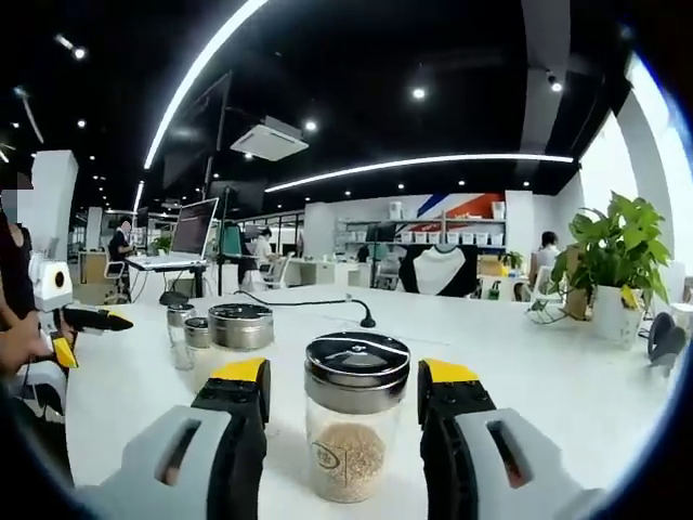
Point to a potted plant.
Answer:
(618,260)

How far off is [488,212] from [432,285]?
419.6cm

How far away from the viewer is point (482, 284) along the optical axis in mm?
2342

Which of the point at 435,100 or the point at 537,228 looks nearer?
the point at 435,100

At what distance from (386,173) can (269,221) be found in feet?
10.51

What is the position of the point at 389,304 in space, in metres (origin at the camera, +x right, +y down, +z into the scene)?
(0.158, 0.158, 0.784)

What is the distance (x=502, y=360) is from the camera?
0.977 ft

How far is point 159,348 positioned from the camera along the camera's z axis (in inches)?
10.60

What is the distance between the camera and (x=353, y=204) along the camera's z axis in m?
5.64

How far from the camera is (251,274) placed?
2218mm

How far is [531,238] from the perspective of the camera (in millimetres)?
3465

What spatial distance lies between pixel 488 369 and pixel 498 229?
4768 millimetres

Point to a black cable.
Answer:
(325, 303)

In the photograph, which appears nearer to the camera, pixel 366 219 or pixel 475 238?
pixel 475 238

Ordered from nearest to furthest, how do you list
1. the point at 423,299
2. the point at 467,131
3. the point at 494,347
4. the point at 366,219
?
the point at 494,347
the point at 423,299
the point at 467,131
the point at 366,219

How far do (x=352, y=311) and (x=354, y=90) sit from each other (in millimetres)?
2837

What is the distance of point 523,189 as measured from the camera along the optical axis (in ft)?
11.90

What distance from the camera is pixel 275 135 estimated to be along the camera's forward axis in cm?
270.9

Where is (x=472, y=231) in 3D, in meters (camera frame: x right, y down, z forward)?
(2.697, -0.604, 4.255)
